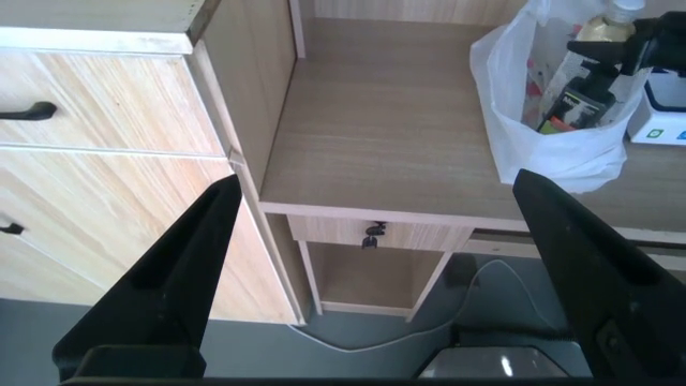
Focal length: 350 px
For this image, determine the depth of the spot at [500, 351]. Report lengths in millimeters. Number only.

975

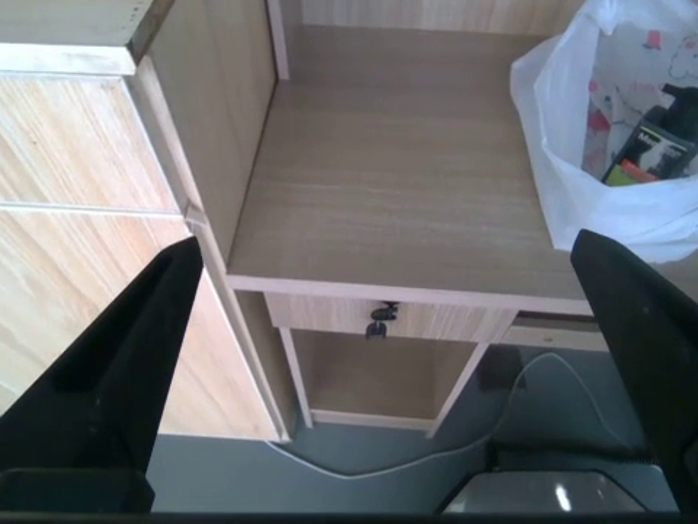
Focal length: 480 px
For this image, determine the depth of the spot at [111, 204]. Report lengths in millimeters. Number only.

378

